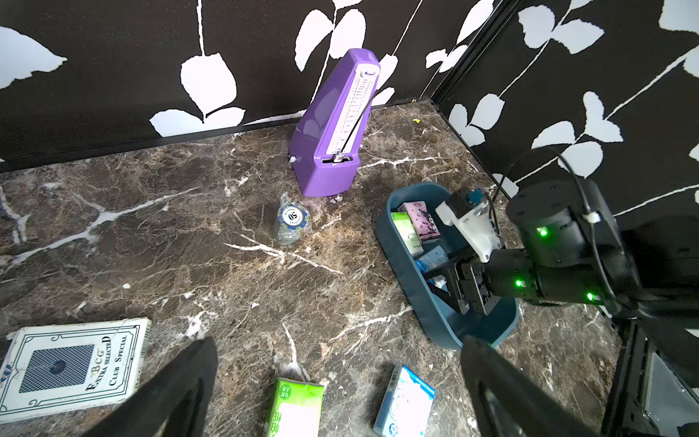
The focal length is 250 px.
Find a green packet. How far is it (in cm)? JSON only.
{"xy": [295, 413], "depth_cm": 24.8}
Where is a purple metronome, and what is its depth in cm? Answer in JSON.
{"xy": [324, 148], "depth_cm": 35.7}
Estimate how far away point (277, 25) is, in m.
0.350
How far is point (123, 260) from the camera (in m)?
0.278
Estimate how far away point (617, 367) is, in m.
0.500
